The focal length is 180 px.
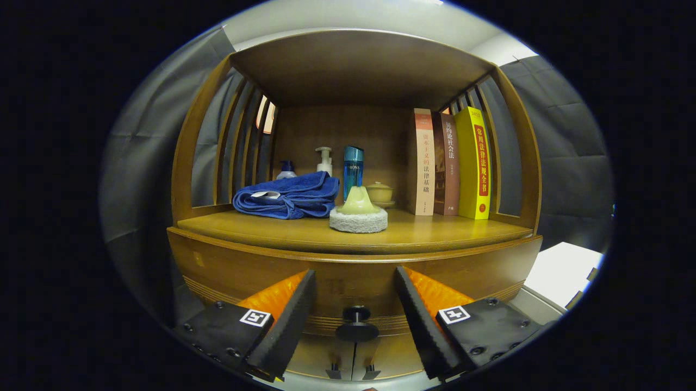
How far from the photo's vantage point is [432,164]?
34.1cm

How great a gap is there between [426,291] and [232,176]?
0.408 meters

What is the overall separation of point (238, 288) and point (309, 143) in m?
0.488

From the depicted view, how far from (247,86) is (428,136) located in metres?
0.466

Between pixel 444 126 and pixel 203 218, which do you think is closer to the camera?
pixel 203 218

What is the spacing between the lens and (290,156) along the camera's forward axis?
51.8cm

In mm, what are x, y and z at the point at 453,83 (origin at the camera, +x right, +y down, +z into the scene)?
(258, -352, 296)

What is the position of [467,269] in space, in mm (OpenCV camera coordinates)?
(125, 83, 150)

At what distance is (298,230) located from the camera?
0.685ft

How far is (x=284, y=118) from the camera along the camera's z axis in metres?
0.506

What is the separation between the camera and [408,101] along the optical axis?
457mm

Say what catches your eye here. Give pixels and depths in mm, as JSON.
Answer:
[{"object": "sponge", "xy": [358, 213], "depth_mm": 217}, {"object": "countertop", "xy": [435, 230], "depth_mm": 220}, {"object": "drawer", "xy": [353, 282], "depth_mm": 147}]

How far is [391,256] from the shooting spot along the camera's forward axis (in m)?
0.158

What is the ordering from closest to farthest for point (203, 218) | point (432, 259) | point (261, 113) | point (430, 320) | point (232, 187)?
point (430, 320) → point (432, 259) → point (203, 218) → point (232, 187) → point (261, 113)

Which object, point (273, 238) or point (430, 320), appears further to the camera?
point (273, 238)

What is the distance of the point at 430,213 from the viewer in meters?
0.354

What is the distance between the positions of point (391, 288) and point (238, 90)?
0.503 metres

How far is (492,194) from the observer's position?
278 millimetres
